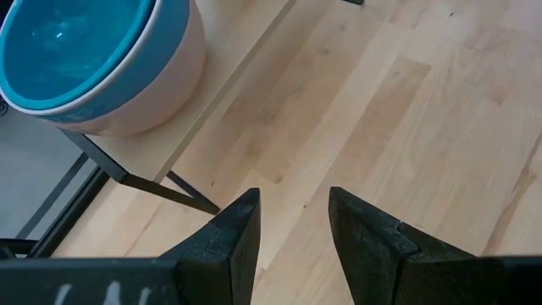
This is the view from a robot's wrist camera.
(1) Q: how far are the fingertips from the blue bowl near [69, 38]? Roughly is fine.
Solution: around 25 cm
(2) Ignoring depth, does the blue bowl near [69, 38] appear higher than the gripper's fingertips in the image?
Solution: yes
